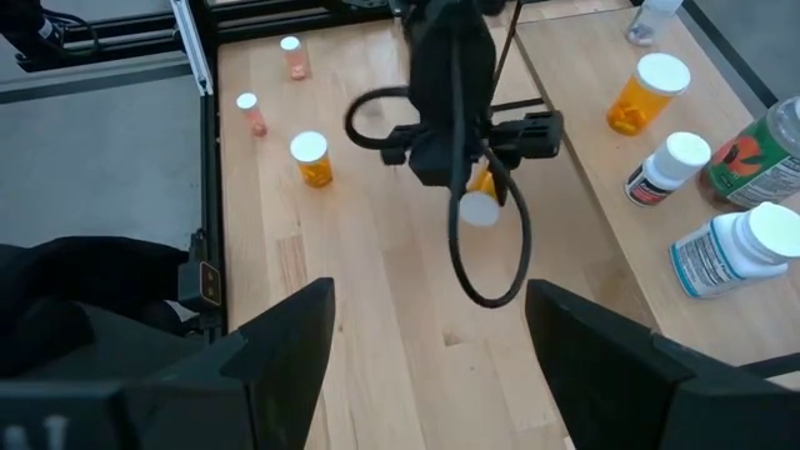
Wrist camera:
Cropping away the lower part of the picture bit by bit, which of the white bottle at pixel <738, 251> or the white-capped bottle at pixel <679, 158> is the last to remain?
(a) the white bottle
(b) the white-capped bottle
(b)

Were the photo reflected across its vertical midline, where would the white cap at pixel <663, 70> end up, right or left?
(a) left
(b) right
(a)

